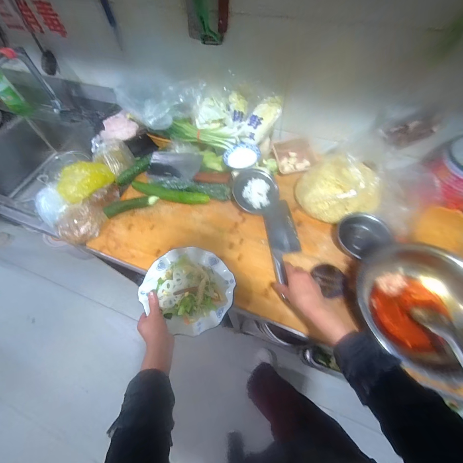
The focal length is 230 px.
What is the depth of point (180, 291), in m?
0.518
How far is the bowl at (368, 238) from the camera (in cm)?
61.1
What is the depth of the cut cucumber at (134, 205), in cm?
71.2
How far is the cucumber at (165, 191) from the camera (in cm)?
72.3
